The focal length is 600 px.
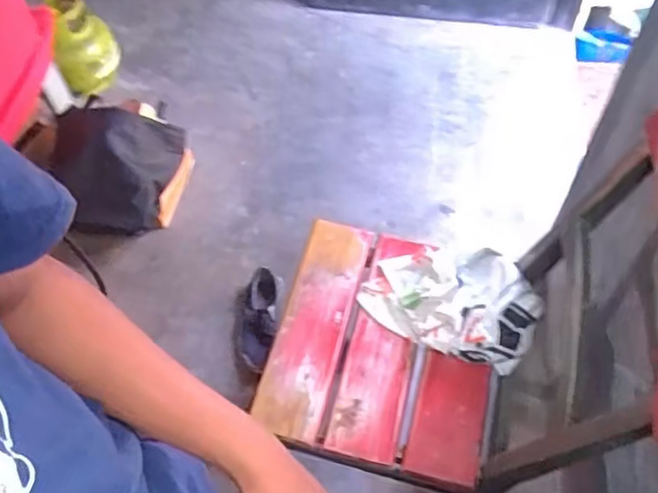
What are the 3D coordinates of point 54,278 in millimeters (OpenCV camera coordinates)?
(-200, 23, 446)

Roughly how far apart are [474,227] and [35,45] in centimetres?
119.5

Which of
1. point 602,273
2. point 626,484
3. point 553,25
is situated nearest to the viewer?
point 626,484

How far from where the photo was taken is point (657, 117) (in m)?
0.712

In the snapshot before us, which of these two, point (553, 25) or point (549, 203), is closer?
point (549, 203)

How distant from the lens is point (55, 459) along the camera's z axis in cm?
31.3

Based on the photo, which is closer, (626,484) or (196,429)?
(196,429)

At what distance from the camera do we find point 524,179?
5.244ft

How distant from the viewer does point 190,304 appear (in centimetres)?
156.9

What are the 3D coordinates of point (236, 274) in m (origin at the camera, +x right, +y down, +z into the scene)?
(-0.242, 0.074, 1.596)

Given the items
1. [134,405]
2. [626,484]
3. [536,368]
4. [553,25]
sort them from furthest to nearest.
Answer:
1. [553,25]
2. [536,368]
3. [626,484]
4. [134,405]

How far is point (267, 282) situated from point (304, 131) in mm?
520

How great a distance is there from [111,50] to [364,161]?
2.804ft

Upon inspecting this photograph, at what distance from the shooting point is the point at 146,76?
1975mm

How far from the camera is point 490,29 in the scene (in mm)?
1854

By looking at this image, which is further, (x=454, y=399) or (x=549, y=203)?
(x=549, y=203)

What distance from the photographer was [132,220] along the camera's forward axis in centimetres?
157.4

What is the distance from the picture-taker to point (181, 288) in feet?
5.261

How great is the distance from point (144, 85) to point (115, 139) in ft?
1.566

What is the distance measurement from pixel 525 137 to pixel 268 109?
30.31 inches

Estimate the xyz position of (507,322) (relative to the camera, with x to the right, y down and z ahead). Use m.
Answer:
(0.293, 0.124, 0.980)

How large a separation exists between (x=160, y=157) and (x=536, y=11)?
121.0 centimetres

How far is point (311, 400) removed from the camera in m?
0.982
